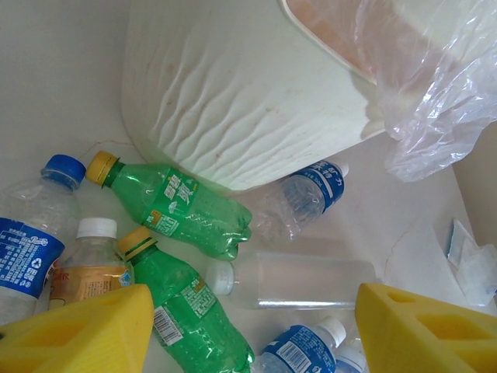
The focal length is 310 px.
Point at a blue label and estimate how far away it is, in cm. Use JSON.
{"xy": [29, 250], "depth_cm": 21.1}
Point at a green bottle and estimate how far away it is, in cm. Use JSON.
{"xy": [166, 201], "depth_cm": 26.7}
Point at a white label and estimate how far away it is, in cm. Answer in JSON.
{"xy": [169, 333], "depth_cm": 24.2}
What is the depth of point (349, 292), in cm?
33.8
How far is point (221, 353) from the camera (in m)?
0.252
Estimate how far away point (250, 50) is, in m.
0.152
